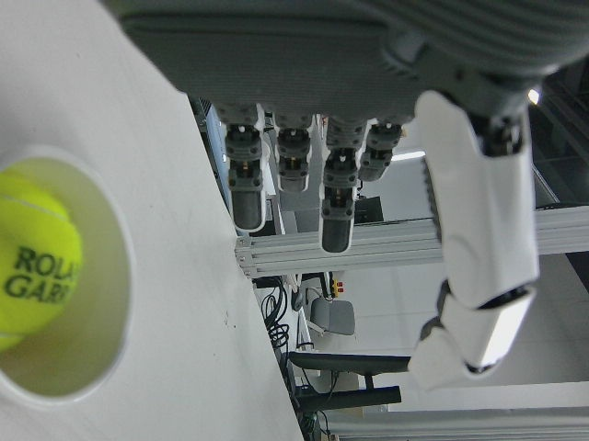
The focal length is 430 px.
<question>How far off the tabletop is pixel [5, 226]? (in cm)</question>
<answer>6.9</answer>
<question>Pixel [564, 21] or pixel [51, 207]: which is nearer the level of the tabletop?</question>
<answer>pixel [51, 207]</answer>
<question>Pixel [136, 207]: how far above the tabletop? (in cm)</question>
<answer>0.0</answer>
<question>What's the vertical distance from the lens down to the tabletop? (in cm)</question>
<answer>19.8</answer>
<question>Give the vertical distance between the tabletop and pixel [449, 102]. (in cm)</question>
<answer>21.5</answer>
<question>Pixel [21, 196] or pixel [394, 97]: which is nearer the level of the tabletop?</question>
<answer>pixel [21, 196]</answer>
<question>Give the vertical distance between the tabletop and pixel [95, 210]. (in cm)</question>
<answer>7.4</answer>
